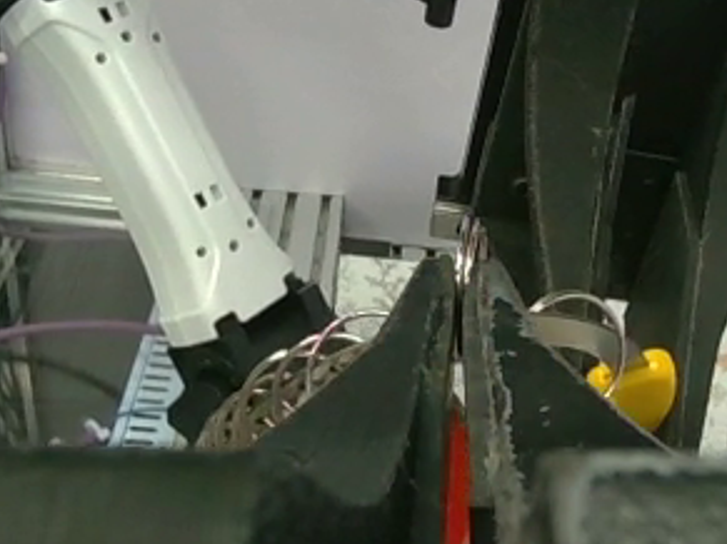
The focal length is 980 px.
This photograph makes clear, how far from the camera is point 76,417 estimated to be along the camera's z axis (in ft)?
2.193

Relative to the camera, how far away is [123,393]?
685mm

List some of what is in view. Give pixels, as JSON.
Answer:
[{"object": "red key", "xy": [455, 480]}]

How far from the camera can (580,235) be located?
205mm

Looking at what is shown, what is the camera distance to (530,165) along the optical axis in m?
0.207

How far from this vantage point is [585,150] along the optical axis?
8.07 inches

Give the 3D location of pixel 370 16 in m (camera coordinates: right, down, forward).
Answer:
(0.006, -0.200, 0.754)

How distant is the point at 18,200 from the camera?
2.721ft

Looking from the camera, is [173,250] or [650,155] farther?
[173,250]

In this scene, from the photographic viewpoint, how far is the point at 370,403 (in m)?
0.093

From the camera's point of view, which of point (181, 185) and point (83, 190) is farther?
point (83, 190)

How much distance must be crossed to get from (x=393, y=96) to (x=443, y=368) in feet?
2.331

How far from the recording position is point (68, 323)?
2.340ft

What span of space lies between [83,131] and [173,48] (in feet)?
0.954

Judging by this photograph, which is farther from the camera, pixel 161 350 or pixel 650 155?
pixel 161 350

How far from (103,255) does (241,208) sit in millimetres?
315

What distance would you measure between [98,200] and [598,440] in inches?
31.23

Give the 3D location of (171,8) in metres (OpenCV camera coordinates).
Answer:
(-0.149, -0.205, 0.761)
